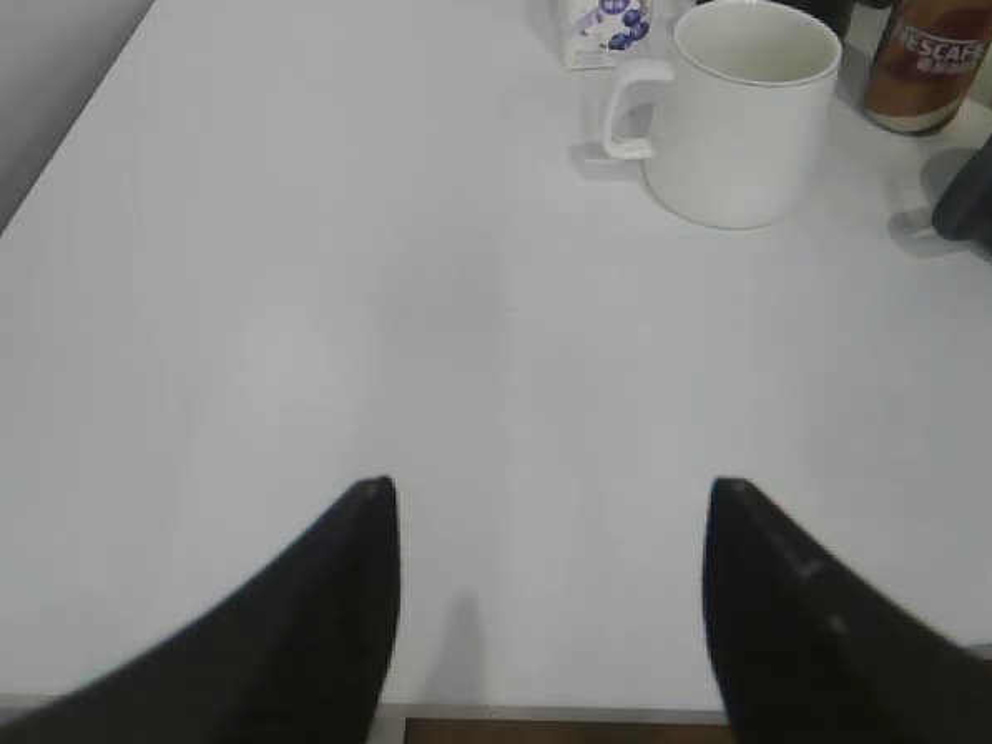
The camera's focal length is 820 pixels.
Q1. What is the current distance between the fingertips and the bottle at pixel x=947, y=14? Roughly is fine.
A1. roughly 17 in

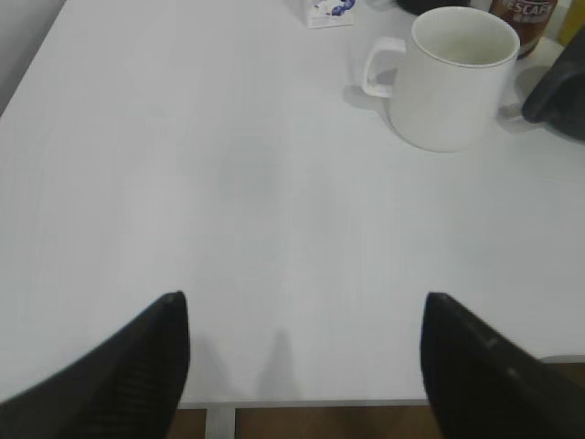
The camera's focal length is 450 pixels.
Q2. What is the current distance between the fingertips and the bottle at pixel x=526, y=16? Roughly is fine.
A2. roughly 17 in

